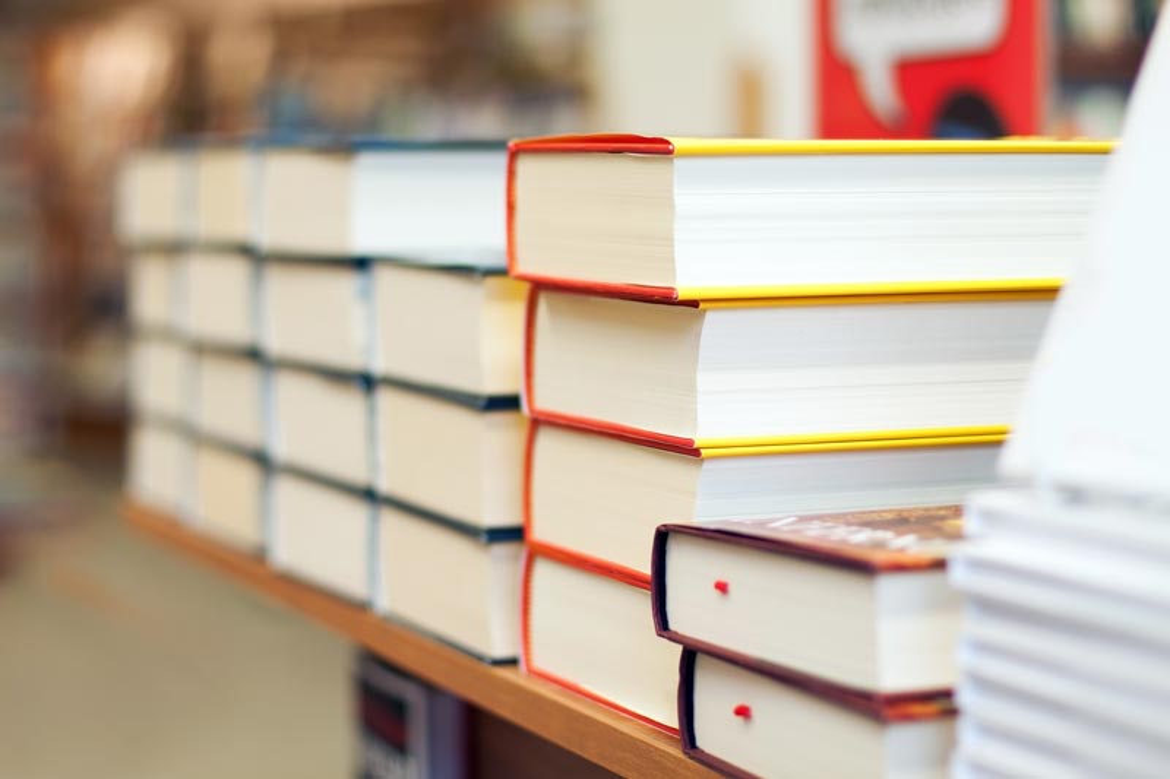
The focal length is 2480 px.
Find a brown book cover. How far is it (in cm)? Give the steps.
Location: (824, 547)
Opposite edges: (651, 602), (961, 535)
Size in pixels = sqrt((961 - 651)^2 + (602 - 535)^2) = 317 px
Real size ≈ 9.8 cm
Depth = focal length * real size / size in pixels = 2480 * 9.8 / 317 = 76.7 cm
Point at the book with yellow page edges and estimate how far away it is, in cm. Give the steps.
Location: (797, 214)
Opposite edges: (508, 222), (1087, 214)
Size in pixels = sqrt((1087 - 508)^2 + (222 - 214)^2) = 579 px
Real size ≈ 19.9 cm
Depth = focal length * real size / size in pixels = 2480 * 19.9 / 579 = 85.2 cm
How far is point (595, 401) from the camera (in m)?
0.900
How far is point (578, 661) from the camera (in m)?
0.931
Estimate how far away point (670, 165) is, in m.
0.823
